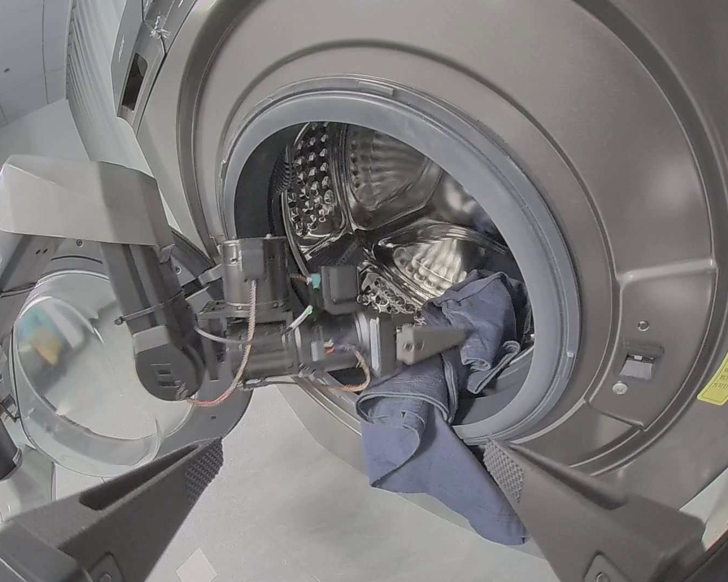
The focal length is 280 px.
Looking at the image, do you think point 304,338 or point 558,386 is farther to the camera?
point 304,338

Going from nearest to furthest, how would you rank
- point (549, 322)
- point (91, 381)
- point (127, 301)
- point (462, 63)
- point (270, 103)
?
point (462, 63), point (549, 322), point (270, 103), point (127, 301), point (91, 381)

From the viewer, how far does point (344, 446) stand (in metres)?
0.48

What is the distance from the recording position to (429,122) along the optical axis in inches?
4.26

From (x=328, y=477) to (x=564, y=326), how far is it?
614 mm

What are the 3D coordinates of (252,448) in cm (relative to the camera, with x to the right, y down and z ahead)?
(-29.8, 42.8, 66.9)

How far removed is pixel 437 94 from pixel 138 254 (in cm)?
21.3

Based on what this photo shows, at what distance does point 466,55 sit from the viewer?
86mm

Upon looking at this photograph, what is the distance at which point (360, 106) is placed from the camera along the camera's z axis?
0.12 meters

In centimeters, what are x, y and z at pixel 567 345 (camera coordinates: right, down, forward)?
(10.3, 2.7, 12.4)

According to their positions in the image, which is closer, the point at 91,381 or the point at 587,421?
the point at 587,421

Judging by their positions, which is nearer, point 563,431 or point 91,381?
point 563,431

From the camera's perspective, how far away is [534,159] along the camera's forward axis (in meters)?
0.10

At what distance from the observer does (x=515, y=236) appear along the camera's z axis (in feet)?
0.38

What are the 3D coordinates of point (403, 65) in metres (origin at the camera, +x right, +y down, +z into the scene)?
(0.018, -0.097, 0.102)

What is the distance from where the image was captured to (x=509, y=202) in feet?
0.35

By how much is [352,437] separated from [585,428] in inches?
13.33

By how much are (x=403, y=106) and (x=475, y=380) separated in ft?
0.81

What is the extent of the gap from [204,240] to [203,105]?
181 millimetres

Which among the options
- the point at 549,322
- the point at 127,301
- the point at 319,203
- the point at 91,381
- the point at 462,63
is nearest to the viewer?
the point at 462,63

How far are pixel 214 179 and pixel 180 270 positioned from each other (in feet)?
0.39

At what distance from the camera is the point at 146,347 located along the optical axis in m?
0.18

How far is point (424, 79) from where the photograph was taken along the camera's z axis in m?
0.10
